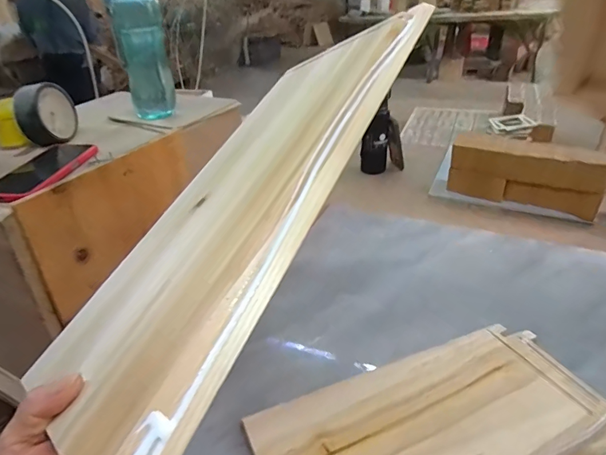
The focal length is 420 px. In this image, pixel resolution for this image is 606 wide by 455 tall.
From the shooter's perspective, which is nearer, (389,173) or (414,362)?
(414,362)

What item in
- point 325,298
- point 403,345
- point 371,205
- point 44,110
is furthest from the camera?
point 371,205

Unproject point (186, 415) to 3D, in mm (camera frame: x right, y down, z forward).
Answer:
(-57, 91, 204)

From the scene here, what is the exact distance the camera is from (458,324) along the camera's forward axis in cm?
78.4

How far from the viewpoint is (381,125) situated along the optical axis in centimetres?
124.0

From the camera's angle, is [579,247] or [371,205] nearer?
[579,247]

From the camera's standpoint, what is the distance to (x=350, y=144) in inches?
11.96

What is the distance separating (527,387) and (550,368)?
2.54 inches

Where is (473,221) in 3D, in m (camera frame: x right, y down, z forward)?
(0.418, -0.017, 1.052)

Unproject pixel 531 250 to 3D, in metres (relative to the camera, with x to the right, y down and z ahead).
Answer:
(0.501, 0.048, 0.951)

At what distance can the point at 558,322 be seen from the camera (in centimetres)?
77.3

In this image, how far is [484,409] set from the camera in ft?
1.937

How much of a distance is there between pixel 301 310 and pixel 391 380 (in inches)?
9.05

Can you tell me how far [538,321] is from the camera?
0.781 meters

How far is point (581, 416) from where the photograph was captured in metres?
0.573

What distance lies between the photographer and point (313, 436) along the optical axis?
1.871ft

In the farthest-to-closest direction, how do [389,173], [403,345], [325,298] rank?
[389,173] → [325,298] → [403,345]

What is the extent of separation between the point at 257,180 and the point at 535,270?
2.430 feet

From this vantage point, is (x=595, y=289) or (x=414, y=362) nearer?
(x=414, y=362)

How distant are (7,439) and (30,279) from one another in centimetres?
30.6

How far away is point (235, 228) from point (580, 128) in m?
2.607

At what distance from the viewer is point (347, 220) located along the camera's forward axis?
1066 millimetres

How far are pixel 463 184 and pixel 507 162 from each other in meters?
0.125
